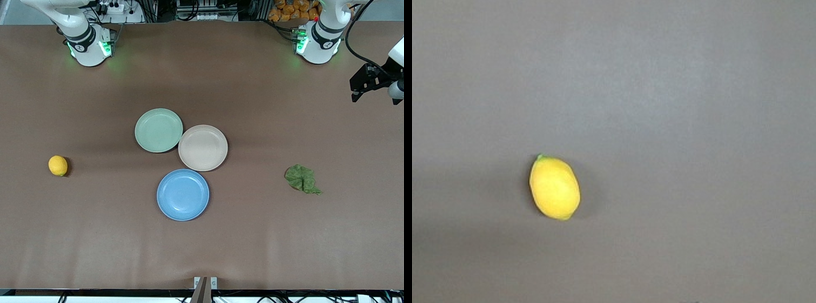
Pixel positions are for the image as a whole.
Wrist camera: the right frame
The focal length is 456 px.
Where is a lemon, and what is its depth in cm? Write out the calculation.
Position in the image: (553, 187)
Edges: (554, 157), (554, 219)
Size in pixels = 219 - 157 = 62 px
True size: about 7.9 cm
Distance from the camera = focal length * true size / size in pixels = 456 * 7.9 / 62 = 58.1 cm
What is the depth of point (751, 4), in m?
0.625
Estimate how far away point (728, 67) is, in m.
0.629
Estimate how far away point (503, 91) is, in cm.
61.7
